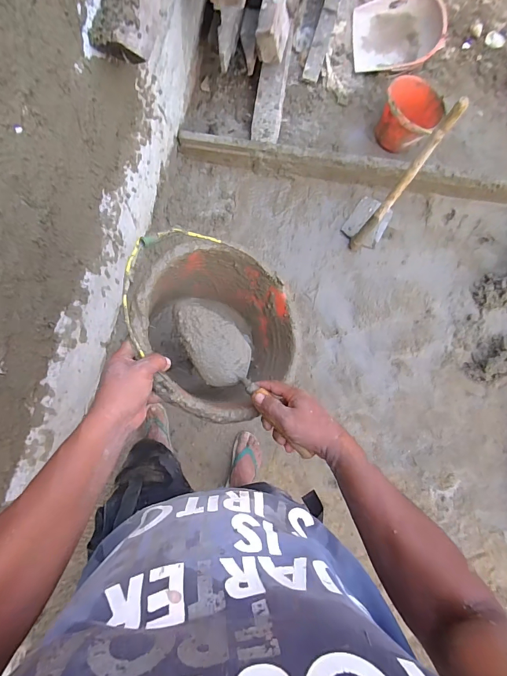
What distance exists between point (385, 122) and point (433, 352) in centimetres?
102.9

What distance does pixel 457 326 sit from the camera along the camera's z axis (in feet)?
4.81

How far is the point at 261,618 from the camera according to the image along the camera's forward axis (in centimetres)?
24.4

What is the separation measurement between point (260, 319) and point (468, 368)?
1.18 metres

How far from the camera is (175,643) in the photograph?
22.1 centimetres

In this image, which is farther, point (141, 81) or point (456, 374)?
point (456, 374)

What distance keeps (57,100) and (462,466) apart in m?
1.73

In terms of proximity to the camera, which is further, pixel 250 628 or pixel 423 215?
pixel 423 215

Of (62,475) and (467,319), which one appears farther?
(467,319)

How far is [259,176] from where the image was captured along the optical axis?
5.266ft

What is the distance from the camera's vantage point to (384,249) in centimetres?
154.2

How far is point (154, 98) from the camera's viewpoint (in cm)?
121.1

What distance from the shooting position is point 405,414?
56.46 inches

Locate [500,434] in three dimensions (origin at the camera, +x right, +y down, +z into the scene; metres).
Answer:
(0.992, 0.389, 1.407)

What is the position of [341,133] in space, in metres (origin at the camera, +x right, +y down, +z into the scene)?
(0.415, -0.968, 1.660)

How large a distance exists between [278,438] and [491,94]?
7.118 feet

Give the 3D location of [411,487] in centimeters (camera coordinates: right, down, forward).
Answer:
(62.3, 58.7, 138.3)

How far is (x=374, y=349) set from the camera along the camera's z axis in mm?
1466

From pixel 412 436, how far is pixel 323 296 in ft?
2.24

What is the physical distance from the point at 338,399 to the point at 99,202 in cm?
110.7

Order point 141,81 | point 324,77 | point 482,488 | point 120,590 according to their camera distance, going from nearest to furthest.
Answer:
point 120,590, point 141,81, point 482,488, point 324,77

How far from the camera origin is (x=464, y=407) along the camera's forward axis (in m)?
1.43

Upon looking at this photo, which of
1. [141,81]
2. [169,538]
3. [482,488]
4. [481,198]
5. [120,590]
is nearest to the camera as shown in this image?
[120,590]
